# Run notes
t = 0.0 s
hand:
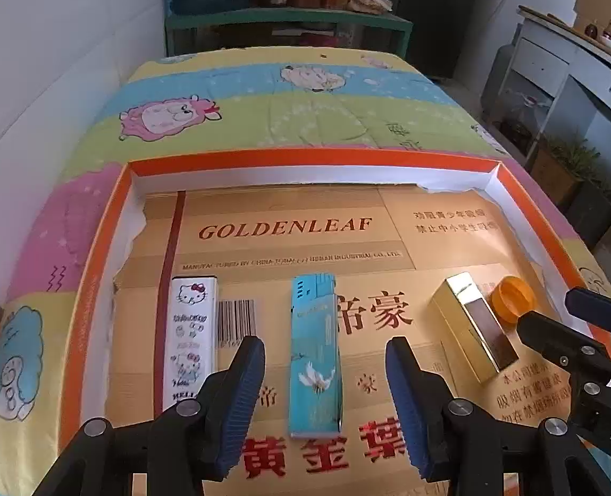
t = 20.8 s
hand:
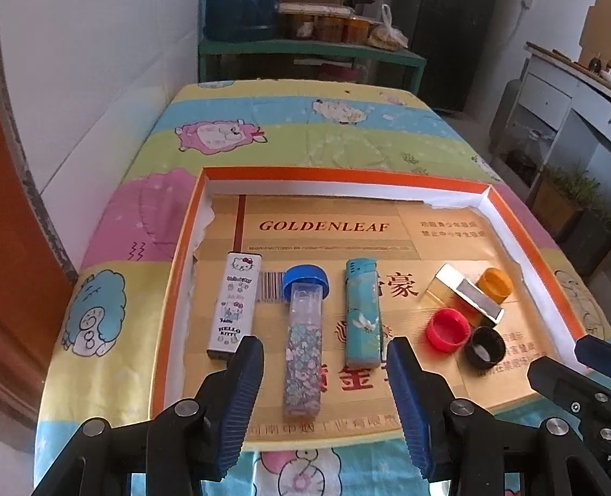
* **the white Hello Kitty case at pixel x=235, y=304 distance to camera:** 20.3 cm
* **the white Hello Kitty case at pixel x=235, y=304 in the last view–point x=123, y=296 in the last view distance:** 9.0 cm
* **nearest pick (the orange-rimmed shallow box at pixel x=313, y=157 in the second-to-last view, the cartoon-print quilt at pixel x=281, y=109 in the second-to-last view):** the orange-rimmed shallow box
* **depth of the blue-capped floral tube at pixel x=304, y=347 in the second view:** 17.7 cm
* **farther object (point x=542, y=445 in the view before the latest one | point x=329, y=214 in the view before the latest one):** point x=329, y=214 in the view before the latest one
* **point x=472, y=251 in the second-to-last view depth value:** 21.1 cm
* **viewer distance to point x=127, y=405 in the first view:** 12.9 cm
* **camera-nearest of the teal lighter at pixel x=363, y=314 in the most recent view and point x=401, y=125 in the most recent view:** the teal lighter at pixel x=363, y=314 in the most recent view
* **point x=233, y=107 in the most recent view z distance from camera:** 48.3 cm
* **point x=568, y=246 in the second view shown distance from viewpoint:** 107.1 cm
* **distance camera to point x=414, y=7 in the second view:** 160.7 cm
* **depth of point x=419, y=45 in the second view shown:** 177.0 cm
